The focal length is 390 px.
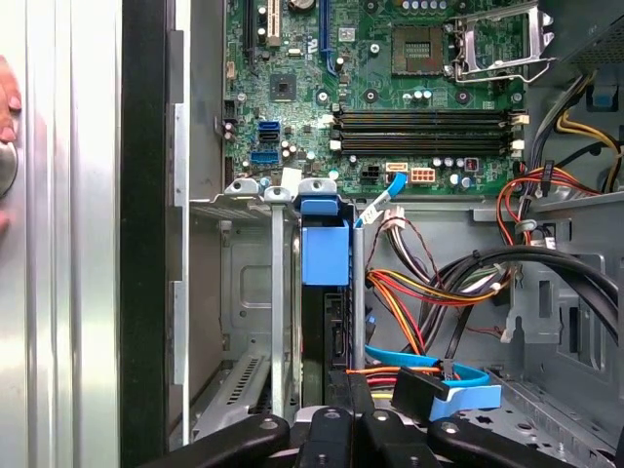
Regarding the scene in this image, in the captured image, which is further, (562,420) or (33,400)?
(33,400)

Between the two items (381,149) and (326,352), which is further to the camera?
(381,149)

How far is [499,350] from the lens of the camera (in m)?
0.33

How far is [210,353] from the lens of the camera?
0.917ft

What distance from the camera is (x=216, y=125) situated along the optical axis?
30.0cm

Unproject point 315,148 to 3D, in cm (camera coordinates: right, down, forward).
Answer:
(0.3, -7.4, 31.6)

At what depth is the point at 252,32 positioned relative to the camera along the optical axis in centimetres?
31.5

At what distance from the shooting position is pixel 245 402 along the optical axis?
8.77 inches

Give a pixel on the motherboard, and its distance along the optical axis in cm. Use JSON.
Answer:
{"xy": [379, 89], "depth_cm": 31.6}

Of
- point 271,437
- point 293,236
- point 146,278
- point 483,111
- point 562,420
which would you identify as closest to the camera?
point 271,437

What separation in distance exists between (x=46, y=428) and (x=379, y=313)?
12.22 inches

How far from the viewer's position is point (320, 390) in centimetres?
17.8

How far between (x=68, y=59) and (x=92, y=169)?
99 millimetres

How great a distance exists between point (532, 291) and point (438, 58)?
0.647 ft

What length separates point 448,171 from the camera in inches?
12.33

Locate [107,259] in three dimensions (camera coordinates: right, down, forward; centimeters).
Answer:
(-18.0, 1.9, 33.8)

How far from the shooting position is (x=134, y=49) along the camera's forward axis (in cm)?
16.0

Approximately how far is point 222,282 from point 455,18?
0.29 m
